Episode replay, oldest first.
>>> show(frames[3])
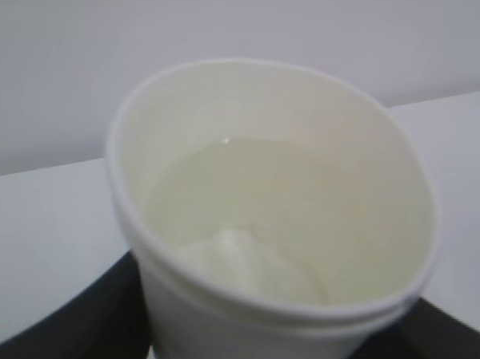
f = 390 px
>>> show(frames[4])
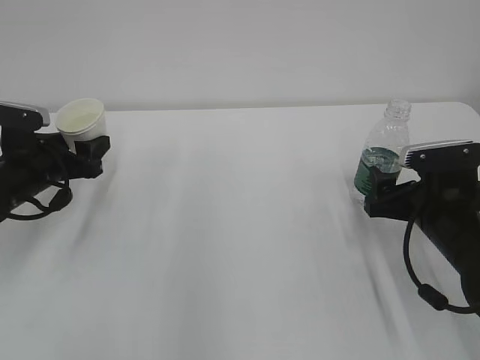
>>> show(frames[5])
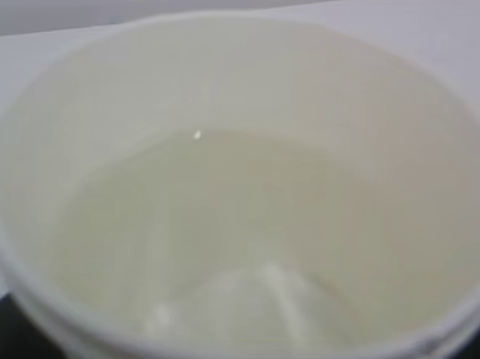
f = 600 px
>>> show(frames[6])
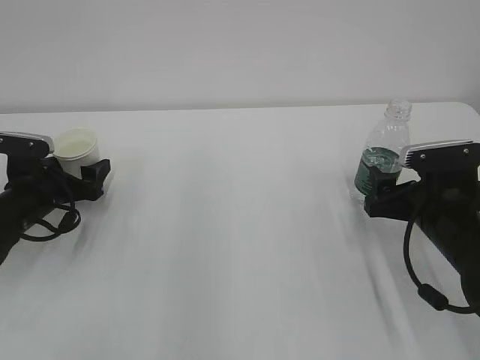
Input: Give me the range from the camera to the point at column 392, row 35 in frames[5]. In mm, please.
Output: 293 mm
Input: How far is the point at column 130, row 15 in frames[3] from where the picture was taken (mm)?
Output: 277 mm
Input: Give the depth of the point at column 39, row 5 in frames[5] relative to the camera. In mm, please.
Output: 307 mm
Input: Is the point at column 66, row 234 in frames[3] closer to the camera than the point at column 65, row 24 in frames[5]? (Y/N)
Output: Y
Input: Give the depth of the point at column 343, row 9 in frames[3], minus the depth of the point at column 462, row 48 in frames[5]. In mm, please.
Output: 47 mm
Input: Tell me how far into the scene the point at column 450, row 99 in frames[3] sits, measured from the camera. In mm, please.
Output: 422 mm
